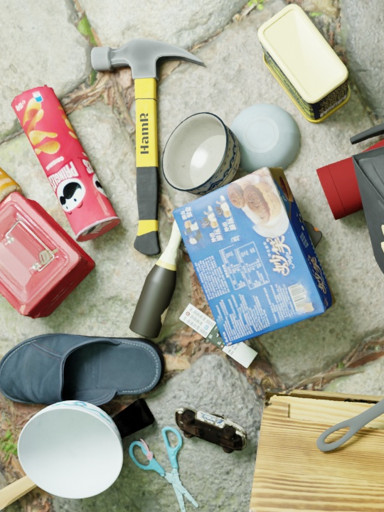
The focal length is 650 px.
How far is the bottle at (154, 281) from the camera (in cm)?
95.6
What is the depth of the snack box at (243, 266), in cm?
89.2
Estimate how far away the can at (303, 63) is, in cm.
89.7
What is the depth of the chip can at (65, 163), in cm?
97.8
